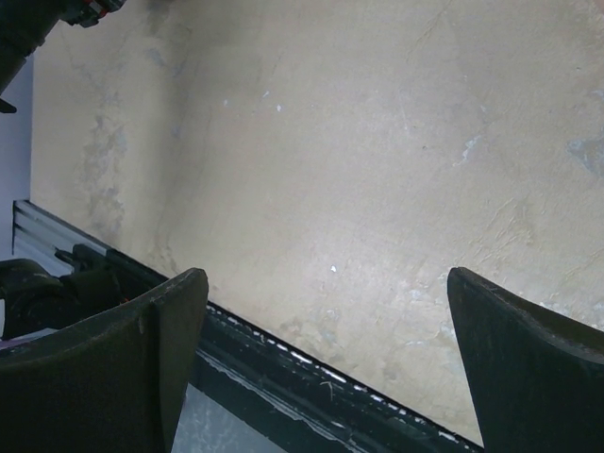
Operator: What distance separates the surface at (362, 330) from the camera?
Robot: I'd say 14.9 inches.
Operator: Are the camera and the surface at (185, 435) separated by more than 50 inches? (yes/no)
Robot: no
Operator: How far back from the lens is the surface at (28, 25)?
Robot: About 13.9 inches.
